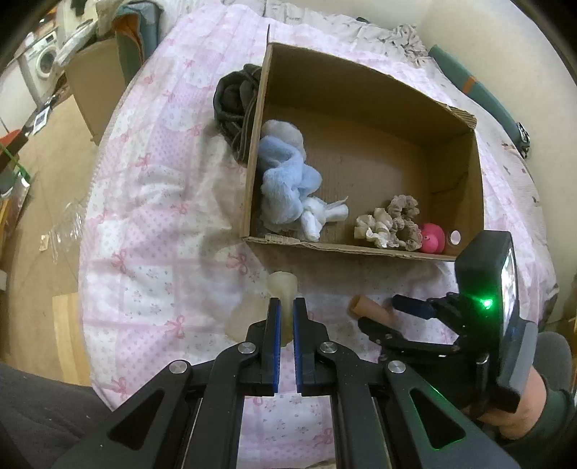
i need the depth for the spot at (247,81) -> ~23.7 cm
How far do you reckon the spot at (423,292) is from the spot at (308,384)? -> ~24.7 cm
From the camera, how far is the spot at (212,220)? -> ~22.2 cm
Roughly how much farther back than the spot at (308,384) is the spot at (423,292)? -> ~17.8 cm
What distance separates the spot at (149,248) from the camera? -> ~18.9 cm
Tell me the distance between the camera and the spot at (424,188). -> ~28.6 cm
How far from the camera would you say the spot at (138,87) is? -> ~25.1 cm
